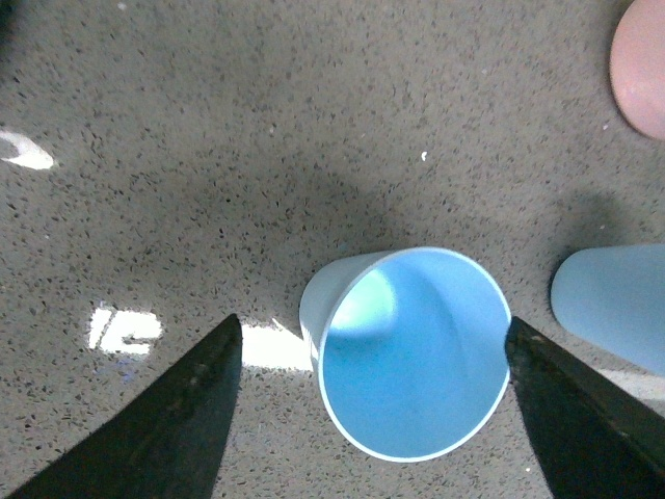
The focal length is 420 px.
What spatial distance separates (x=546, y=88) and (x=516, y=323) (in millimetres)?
229

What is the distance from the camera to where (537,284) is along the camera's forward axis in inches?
10.29

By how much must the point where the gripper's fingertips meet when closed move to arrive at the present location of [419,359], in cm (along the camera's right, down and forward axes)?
(3.2, 3.2, 9.9)

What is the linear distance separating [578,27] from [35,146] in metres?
0.33

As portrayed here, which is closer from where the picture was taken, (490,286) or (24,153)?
(490,286)

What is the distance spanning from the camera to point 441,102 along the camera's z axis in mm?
244

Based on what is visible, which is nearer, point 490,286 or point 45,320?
point 490,286

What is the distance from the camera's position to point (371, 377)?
203 mm

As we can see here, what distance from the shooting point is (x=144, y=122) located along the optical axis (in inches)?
7.81

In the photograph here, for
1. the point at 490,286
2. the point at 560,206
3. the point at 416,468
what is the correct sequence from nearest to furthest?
the point at 490,286
the point at 416,468
the point at 560,206

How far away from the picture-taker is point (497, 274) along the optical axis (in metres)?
0.25

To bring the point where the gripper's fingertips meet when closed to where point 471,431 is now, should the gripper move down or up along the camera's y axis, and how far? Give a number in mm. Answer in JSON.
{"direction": "down", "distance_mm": 46}

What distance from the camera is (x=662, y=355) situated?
19.5 centimetres

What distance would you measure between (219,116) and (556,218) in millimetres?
215

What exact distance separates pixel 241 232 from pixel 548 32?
0.23m

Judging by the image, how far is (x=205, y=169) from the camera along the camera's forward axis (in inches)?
8.13

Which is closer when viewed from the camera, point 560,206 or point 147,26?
point 147,26

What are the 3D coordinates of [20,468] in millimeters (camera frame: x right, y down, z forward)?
(-139, 95, 184)

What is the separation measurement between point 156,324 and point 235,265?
47 mm

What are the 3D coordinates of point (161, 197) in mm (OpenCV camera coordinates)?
(-83, -28, 201)

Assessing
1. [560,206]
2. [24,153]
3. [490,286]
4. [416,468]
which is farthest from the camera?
[560,206]

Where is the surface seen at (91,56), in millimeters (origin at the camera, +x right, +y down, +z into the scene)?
(-111, -92, 191)

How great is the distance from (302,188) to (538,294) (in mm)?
164

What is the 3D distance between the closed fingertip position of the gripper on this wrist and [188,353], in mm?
43

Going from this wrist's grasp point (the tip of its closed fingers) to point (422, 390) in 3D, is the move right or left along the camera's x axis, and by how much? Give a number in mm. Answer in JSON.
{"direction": "right", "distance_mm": 30}

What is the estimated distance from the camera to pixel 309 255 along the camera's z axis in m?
0.22

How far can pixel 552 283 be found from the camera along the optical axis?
0.27m
